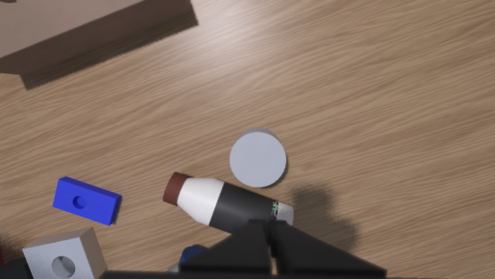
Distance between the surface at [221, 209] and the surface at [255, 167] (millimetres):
48
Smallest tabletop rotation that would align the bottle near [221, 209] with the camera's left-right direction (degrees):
20
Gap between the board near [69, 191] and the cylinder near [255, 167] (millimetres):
128
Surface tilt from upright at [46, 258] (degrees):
90
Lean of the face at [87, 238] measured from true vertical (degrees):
0
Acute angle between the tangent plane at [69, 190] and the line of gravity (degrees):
90
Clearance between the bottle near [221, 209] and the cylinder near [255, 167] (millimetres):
11
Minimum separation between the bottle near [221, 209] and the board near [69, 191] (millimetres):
56
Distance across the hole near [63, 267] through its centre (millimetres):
25
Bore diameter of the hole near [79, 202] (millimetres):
14
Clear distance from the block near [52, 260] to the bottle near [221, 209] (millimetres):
99
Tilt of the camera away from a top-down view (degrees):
9
